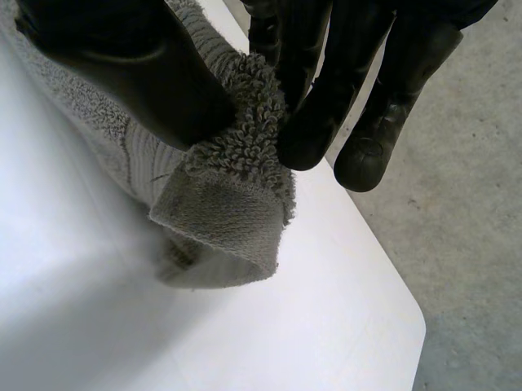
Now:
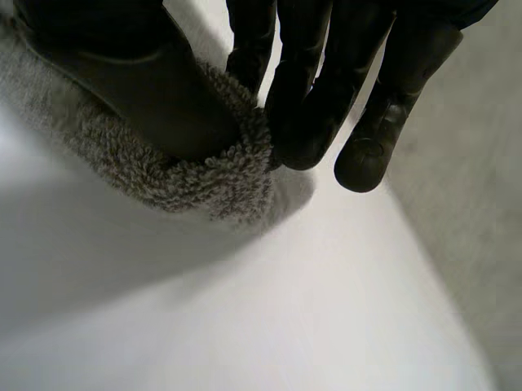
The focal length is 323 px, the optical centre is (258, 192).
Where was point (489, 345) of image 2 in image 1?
[420, 296]
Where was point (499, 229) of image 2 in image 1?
[418, 198]
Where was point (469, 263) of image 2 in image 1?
[398, 229]
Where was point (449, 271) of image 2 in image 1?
[384, 237]
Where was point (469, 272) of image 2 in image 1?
[399, 236]
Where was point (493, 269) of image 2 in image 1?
[417, 232]
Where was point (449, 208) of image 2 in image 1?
[379, 184]
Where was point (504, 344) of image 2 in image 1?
[431, 294]
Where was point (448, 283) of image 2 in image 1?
[384, 248]
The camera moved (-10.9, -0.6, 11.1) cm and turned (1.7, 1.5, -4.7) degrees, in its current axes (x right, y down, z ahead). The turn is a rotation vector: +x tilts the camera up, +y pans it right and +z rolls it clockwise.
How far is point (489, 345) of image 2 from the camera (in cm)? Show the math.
Same point in image 1: (420, 296)
Lens distortion: small
Corrected for the turn = (420, 296) rotated by (-1.7, -1.5, 4.7) degrees = (402, 318)
Disparity in x = 402 - 489 = -87 px
Pixels from centre = 402 - 258 = 144 px
Depth = (focal length * move right - pixels from centre * move ahead) / disparity = (323 * (-10.9) - 144 * 11.1) / (-87) = (-3520.7 - 1598.4) / (-87) = -5119.1 / (-87) = 58.8 cm
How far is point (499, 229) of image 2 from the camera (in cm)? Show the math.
Same point in image 1: (418, 198)
Lens distortion: small
Corrected for the turn = (418, 198) rotated by (-1.7, -1.5, 4.7) degrees = (406, 220)
Disparity in x = 406 - 499 = -93 px
Pixels from centre = 406 - 258 = 148 px
Depth = (focal length * move right - pixels from centre * move ahead) / disparity = (323 * (-10.9) - 148 * 11.1) / (-93) = (-3520.7 - 1642.8) / (-93) = -5163.5 / (-93) = 55.5 cm
